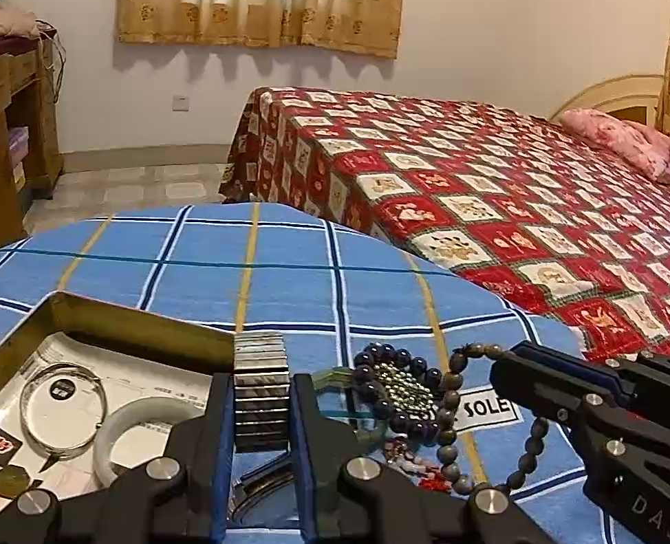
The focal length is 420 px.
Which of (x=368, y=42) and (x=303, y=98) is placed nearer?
(x=303, y=98)

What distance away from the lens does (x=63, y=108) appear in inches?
68.10

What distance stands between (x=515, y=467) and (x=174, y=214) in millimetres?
401

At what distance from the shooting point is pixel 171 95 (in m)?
1.95

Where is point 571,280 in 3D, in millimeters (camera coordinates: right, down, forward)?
(296, 10, 466)

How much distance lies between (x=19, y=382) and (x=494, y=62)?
2938 mm

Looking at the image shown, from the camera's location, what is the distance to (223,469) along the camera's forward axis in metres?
0.08

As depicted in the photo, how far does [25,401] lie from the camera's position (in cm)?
20.7

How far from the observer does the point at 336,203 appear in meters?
0.77

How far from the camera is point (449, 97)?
249.0 cm

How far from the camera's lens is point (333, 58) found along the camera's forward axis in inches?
84.79

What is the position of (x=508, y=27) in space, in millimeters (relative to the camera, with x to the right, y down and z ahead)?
(1222, -1581, 2298)

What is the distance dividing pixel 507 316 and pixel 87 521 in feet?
1.12

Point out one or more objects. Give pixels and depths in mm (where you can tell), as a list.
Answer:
- white bangle [144, 423]
- floor [98, 192]: 1773 mm
- metal-band wristwatch [261, 389]
- tin [144, 320]: 249 mm

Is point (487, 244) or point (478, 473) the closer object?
point (478, 473)

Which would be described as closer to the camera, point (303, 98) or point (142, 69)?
point (303, 98)

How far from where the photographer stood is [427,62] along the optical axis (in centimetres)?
231.0

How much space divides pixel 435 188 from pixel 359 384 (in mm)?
464
